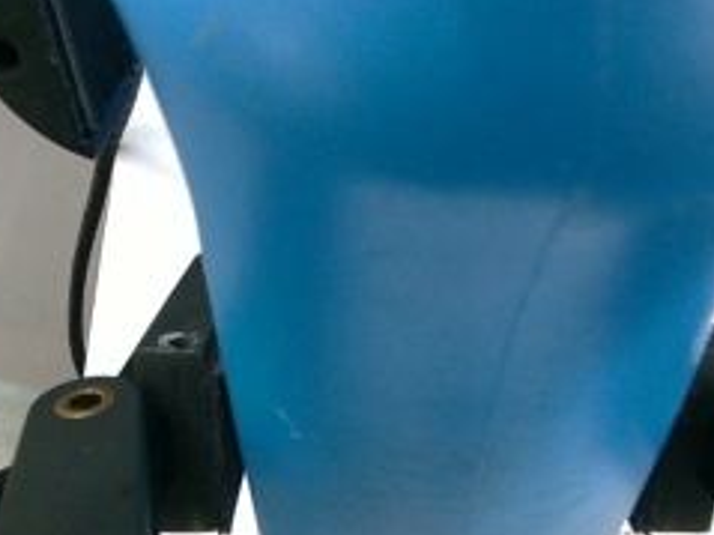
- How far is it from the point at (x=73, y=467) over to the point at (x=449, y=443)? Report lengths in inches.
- roughly 1.4 inches
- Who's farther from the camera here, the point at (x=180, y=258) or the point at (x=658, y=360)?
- the point at (x=180, y=258)
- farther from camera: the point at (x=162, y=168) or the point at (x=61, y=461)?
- the point at (x=162, y=168)
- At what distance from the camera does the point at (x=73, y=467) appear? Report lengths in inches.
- roughly 2.3 inches
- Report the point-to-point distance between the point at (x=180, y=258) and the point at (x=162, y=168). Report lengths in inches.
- roughly 2.6 inches
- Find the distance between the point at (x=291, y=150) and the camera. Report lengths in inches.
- roughly 1.8 inches
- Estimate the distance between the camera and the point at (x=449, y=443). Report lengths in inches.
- roughly 2.5 inches
